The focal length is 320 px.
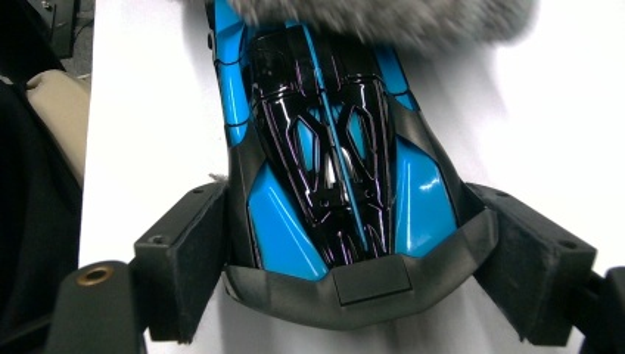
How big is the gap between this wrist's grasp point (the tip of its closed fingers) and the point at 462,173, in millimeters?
48

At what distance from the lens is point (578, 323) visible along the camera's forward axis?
0.191 feet

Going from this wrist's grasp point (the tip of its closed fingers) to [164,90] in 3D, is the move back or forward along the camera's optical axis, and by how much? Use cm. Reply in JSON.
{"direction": "forward", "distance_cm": 2.3}

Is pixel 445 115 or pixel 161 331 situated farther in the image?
pixel 445 115

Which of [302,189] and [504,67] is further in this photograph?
[504,67]

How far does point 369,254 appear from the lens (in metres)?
0.072

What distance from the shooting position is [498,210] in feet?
0.240

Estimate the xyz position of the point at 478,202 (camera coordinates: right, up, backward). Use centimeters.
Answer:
(4.1, -0.6, -8.0)

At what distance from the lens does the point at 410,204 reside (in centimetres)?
7.7

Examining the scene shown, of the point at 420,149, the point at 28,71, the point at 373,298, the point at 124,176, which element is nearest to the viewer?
the point at 373,298

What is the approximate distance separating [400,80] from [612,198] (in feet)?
0.304

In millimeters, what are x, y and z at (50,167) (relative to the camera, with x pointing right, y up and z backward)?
(-175, 6, -213)

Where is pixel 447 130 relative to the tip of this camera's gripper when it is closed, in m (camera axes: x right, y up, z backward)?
(0.044, 0.025, -0.014)

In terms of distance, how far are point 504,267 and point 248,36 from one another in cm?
9.4

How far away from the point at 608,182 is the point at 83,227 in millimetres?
191

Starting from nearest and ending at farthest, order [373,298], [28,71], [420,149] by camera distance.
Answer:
1. [373,298]
2. [420,149]
3. [28,71]

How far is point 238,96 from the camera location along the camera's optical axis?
9.2cm

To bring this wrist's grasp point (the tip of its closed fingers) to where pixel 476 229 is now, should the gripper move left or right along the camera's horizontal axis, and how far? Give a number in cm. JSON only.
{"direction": "right", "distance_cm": 2.8}

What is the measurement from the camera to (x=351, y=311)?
0.061 meters

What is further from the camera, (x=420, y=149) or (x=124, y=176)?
(x=124, y=176)

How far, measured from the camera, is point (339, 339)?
98 mm

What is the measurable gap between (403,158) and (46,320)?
8.22 inches

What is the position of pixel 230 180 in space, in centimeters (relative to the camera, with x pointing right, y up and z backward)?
(-2.1, -0.1, -8.3)

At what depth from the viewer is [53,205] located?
19.4 centimetres

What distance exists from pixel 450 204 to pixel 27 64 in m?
0.489

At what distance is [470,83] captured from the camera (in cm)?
13.5

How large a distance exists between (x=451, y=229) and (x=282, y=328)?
6.0 cm
